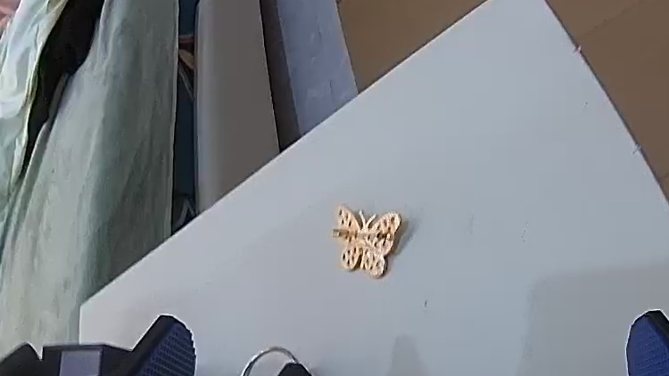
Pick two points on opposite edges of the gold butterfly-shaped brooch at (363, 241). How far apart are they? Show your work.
Physical size ~ 2.6 cm
Edge pixels: (358, 268), (370, 215)
Size in pixels = sqrt((370 - 358)**2 + (268 - 215)**2) = 54 px
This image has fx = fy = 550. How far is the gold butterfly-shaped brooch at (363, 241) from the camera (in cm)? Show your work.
Distance = focal length * physical size / size in pixels = 550 * 2.6 / 54 = 26.5 cm
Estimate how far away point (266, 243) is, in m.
0.301
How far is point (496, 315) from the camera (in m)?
0.206
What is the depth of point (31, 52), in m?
0.686
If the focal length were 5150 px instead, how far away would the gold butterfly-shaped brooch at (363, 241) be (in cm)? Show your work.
Distance = focal length * physical size / size in pixels = 5150 * 2.6 / 54 = 248.0 cm
